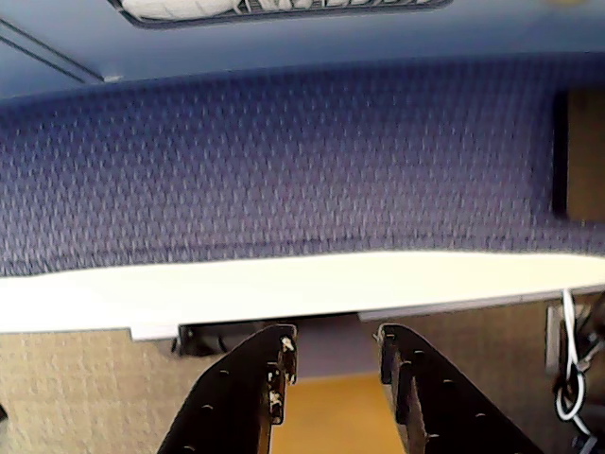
Could you estimate how far the surface at (315, 130) is from the camera, in inches? Reply in plain English. Answer: Close to 13.6 inches.
Quick one: depth of the surface at (579, 221), in inches? Reply in plain English. Answer: 12.9 inches or so.
Which of the surface at (126, 236) and the surface at (477, 31) is at the greater distance from the camera? Reply in plain English. Answer: That would be the surface at (126, 236).
the surface at (554, 93) further than 7 inches from cam Answer: yep
How far off is the surface at (435, 237) from whoever took this picture, in inches? Reply in plain English. Answer: Its depth is about 13.8 inches.
Estimate how far the surface at (307, 193) lies from the surface at (477, 31) in the physical scene. In inches, please. Reply in plain English. Answer: Straight line: 5.0 inches.
Can you tell how far the surface at (307, 193) is from the camera, in inches? Reply in plain English. Answer: 13.7 inches or so.
what's the real distance the surface at (435, 237) to the surface at (315, 130)
In inches, please. Reply in plain English. Answer: Around 3.6 inches, point to point.
